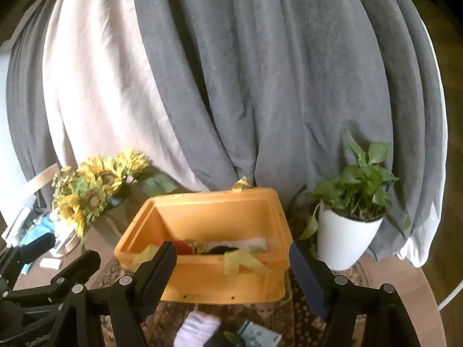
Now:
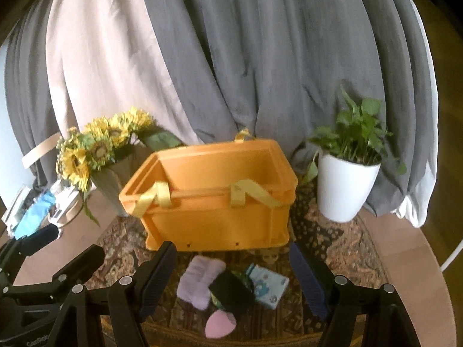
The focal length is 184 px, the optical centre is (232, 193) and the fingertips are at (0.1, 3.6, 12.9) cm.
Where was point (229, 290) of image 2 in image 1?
out of view
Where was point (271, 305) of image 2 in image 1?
out of view
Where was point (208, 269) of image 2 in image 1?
[202, 328]
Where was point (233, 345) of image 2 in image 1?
out of view
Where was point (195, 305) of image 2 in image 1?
out of view
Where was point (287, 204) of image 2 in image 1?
[282, 270]
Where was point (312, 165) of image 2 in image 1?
[312, 220]
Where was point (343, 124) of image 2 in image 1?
[348, 180]
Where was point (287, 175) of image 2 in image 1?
[283, 235]
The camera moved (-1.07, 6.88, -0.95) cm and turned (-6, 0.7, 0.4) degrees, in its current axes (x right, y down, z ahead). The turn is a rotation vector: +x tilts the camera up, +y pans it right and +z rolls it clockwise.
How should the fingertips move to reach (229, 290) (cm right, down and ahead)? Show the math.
In image 1: out of view, so can't triangulate
Depth: about 20.4 cm
Right of the camera: about -0.5 cm
Down from the camera: about 11.8 cm
Offset = (right, down, depth) - fingertips = (-0.5, 11.8, 20.4) - (0.1, 3.6, 12.9) = (-0.6, 8.2, 7.5) cm
Between the fingers? no
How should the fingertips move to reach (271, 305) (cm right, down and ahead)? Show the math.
In image 1: out of view, so can't triangulate
Depth: about 22.4 cm
Right of the camera: about 5.6 cm
Down from the camera: about 16.0 cm
Offset = (right, down, depth) - fingertips = (5.6, 16.0, 22.4) - (0.1, 3.6, 12.9) = (5.5, 12.4, 9.5) cm
Between the fingers? no
